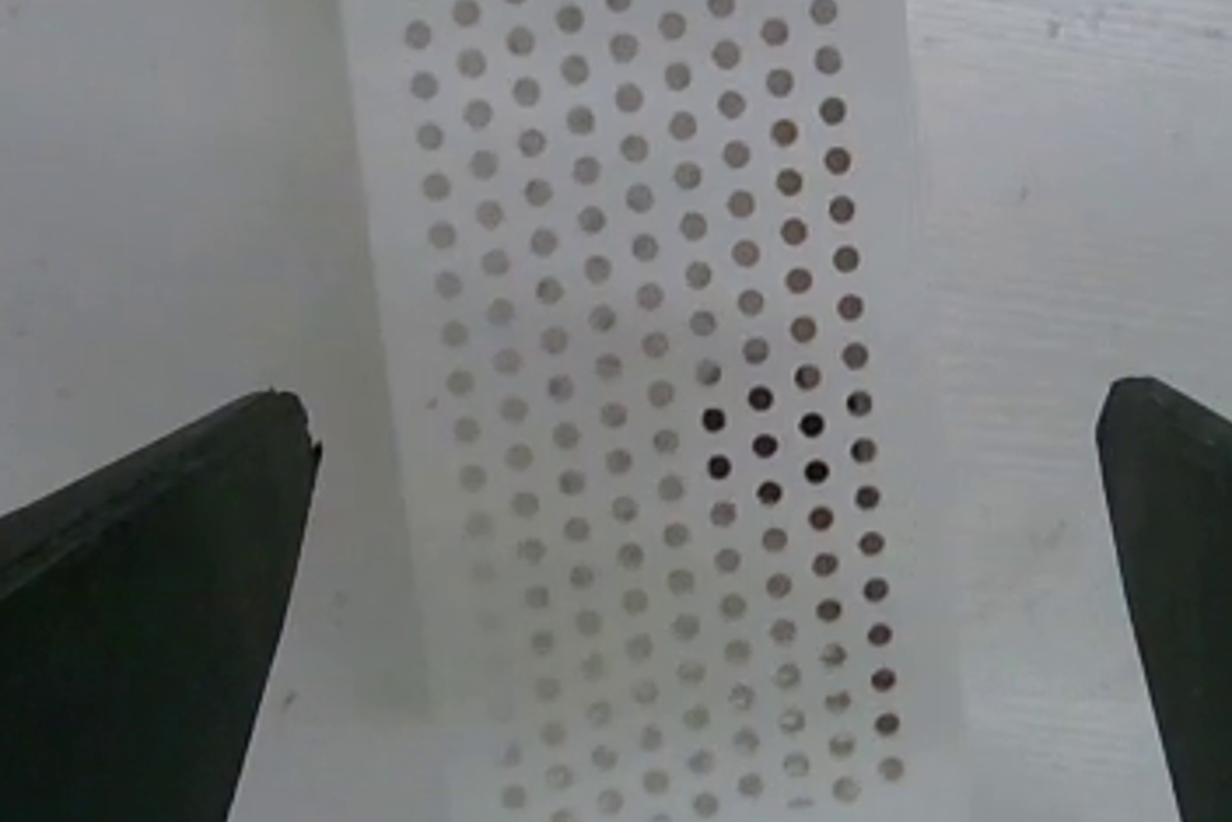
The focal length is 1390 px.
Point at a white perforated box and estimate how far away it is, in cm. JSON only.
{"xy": [631, 71], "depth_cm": 24.8}
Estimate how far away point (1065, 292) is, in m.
0.377
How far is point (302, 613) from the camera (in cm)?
38.0
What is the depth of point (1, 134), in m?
0.362
